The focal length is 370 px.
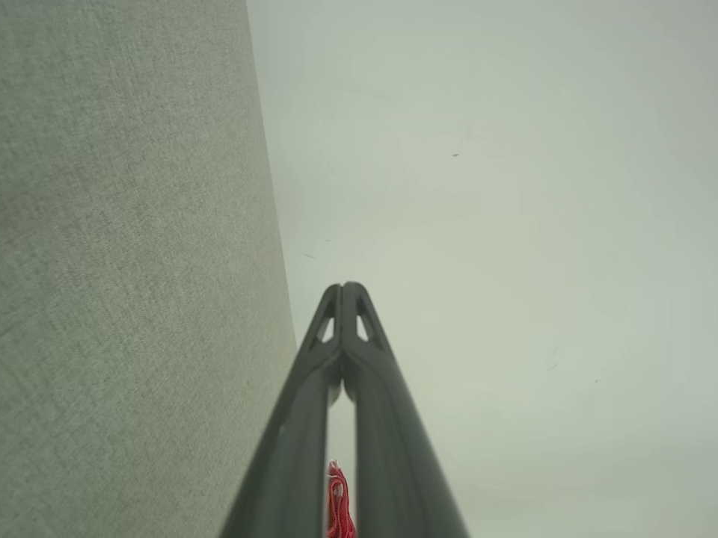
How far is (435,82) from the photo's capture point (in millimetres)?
457

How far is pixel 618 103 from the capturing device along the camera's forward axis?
445 millimetres

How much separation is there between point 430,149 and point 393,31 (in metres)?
0.143

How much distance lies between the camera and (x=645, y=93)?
435 millimetres

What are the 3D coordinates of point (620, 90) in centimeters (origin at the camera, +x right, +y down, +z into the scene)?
(30.8, -21.1, 44.0)

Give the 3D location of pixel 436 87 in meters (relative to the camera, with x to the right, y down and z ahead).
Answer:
(0.096, -0.225, 0.461)

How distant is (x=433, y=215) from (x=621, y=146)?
0.788 feet

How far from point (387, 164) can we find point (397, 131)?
0.137ft

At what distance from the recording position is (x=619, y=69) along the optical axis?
43.4cm

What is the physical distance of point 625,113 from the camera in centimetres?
44.5

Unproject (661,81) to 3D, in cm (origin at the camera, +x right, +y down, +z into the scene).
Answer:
(35.2, -21.8, 43.1)

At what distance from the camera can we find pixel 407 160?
1.601 feet

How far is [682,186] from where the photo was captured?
47.5 centimetres

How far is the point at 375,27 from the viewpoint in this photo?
42.7cm

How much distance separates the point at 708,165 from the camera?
0.461 metres
